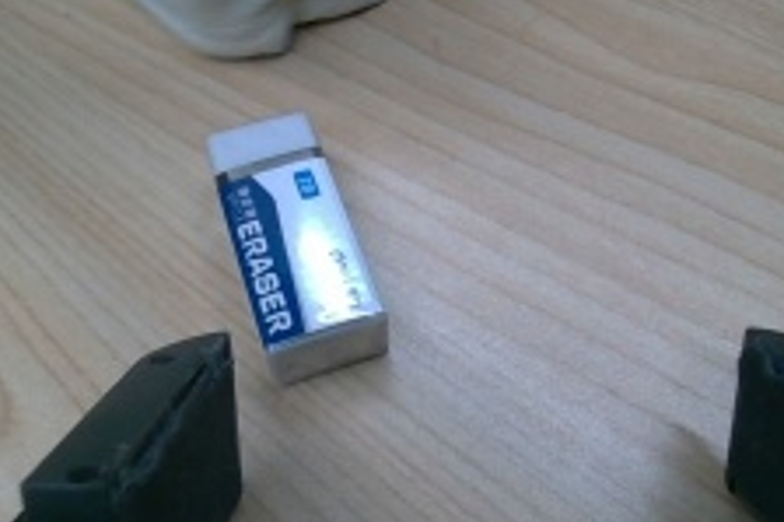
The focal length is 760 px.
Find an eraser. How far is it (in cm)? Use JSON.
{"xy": [299, 268], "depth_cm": 10.7}
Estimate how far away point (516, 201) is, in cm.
13.0
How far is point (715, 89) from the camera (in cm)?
14.3
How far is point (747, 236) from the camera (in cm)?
12.6
